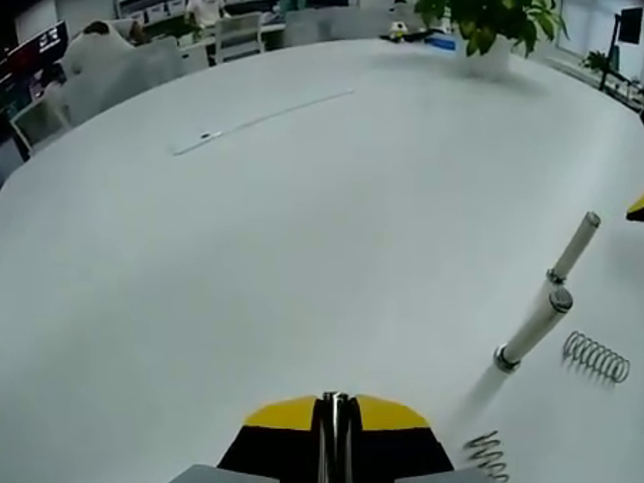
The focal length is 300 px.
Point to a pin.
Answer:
[337,467]

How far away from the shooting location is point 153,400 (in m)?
0.130

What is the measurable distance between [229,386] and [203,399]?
0.016 m

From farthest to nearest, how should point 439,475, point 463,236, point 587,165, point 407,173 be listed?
point 587,165, point 407,173, point 463,236, point 439,475

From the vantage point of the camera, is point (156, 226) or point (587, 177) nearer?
point (156, 226)

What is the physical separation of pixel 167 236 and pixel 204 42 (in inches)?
112.76

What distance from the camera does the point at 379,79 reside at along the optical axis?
51.8cm

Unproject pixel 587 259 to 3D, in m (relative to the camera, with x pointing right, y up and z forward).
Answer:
(0.217, -0.011, 0.176)

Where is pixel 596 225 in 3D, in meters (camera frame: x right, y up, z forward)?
(0.165, 0.013, 0.126)

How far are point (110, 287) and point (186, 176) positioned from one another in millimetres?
146

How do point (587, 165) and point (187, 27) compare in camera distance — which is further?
point (187, 27)

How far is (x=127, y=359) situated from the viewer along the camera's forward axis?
147mm

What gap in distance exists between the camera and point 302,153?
30.0 cm

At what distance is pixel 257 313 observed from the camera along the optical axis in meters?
0.169

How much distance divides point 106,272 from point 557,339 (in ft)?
1.079

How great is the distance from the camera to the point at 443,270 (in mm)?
182

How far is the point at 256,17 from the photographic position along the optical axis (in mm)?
2197

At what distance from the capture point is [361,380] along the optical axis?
0.136 m
